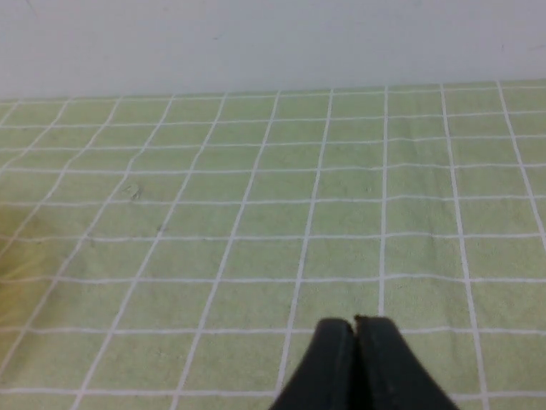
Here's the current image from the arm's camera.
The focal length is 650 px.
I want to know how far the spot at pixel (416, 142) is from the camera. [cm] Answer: 49.2 cm
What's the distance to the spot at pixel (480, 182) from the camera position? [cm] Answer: 43.7 cm
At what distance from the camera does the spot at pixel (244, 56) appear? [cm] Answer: 58.1 cm
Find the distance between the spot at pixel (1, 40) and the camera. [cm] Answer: 60.0 cm
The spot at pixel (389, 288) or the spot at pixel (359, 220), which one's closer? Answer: the spot at pixel (389, 288)
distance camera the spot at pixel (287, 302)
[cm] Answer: 36.2 cm
